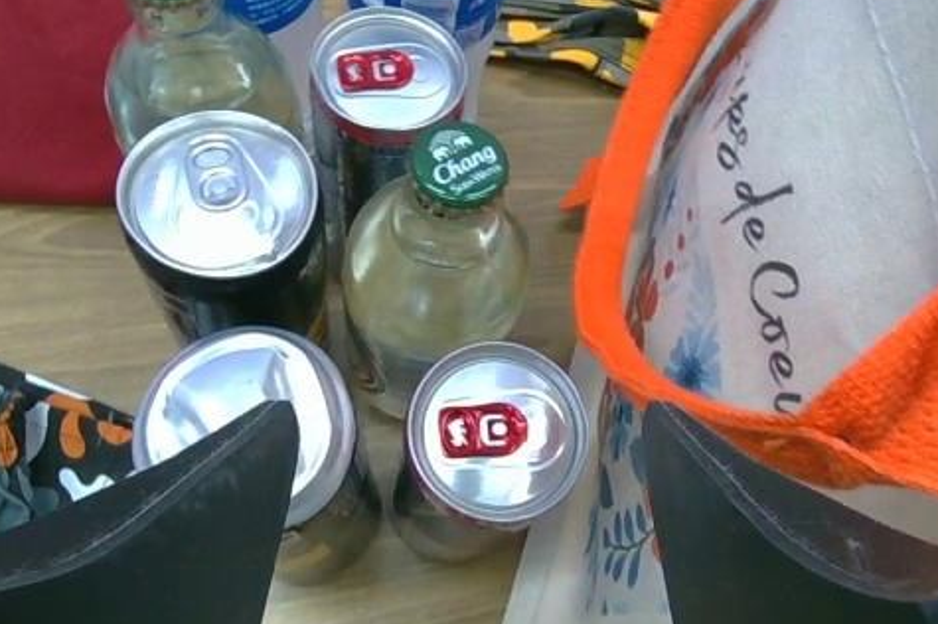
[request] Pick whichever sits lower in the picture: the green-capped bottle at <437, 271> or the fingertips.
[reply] The fingertips are lower in the picture.
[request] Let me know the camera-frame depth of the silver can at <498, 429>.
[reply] Its depth is about 21.6 centimeters.
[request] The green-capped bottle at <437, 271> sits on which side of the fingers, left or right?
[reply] left
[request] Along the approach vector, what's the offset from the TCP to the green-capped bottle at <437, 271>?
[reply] Still 8.3 centimeters.
